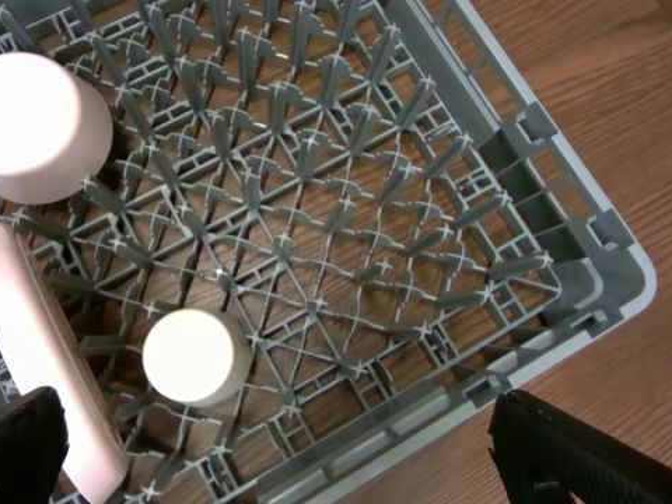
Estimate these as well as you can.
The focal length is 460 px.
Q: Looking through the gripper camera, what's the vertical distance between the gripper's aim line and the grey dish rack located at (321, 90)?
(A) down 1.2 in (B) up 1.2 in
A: (B) up 1.2 in
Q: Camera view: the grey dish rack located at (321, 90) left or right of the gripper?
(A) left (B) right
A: (B) right
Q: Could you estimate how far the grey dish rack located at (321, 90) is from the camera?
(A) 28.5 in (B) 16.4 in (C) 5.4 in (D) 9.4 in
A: (B) 16.4 in
